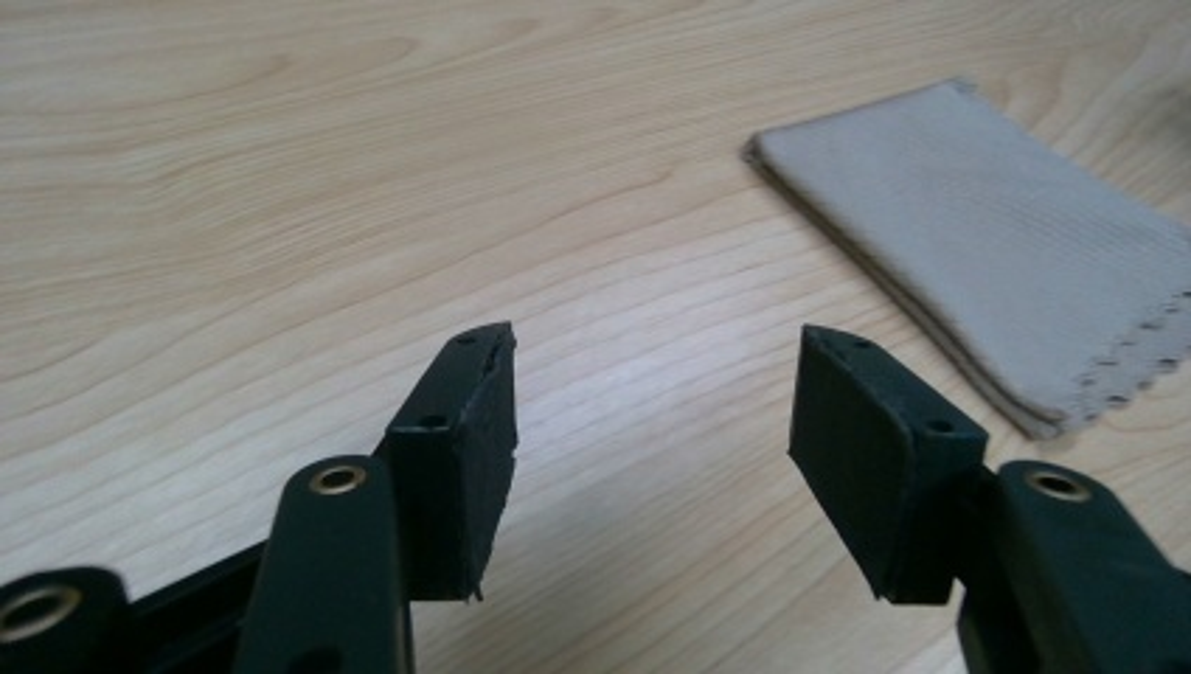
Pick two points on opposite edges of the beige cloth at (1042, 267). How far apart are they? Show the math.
Real span ≈ 12.8 cm
Endpoints: (879, 104), (1150, 374)
Span in pixels = √((1150 − 879)² + (374 − 104)²) = 383 px
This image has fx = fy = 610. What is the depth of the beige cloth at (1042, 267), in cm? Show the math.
Depth = focal length × real span ÷ span in pixels = 610 × 12.8 ÷ 383 = 20.4 cm
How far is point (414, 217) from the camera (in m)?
0.167
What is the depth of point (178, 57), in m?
0.190
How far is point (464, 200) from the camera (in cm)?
17.4
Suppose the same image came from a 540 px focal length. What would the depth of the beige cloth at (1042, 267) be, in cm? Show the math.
Depth = focal length × real span ÷ span in pixels = 540 × 12.8 ÷ 383 = 18.0 cm
